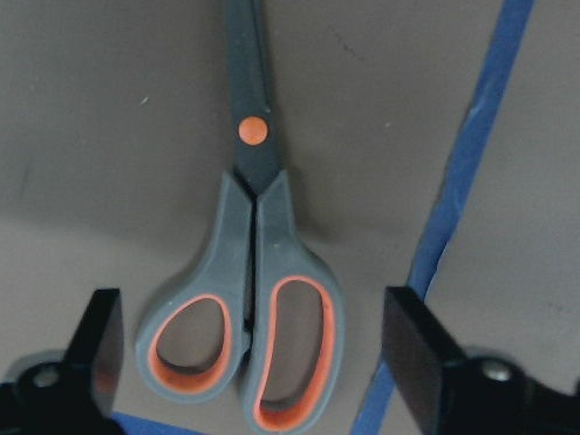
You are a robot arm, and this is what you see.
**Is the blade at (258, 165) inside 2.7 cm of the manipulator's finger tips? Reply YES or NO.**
NO

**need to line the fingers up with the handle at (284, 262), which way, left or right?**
right

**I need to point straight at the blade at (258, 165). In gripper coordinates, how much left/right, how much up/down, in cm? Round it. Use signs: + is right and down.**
1, -5

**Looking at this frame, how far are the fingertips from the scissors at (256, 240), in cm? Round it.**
5

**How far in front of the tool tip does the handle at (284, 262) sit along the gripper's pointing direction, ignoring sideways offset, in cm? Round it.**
4

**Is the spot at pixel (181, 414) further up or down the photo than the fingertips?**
down

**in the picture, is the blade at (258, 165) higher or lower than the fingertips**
higher

